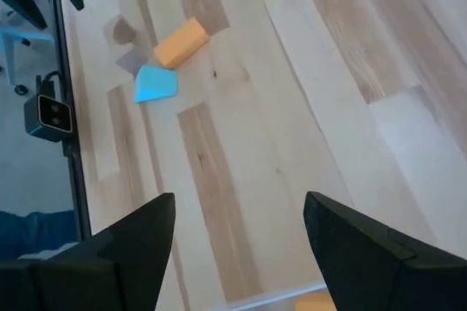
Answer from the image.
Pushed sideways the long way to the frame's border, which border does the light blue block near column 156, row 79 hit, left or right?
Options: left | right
right

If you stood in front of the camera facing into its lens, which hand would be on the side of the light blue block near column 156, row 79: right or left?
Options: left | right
right

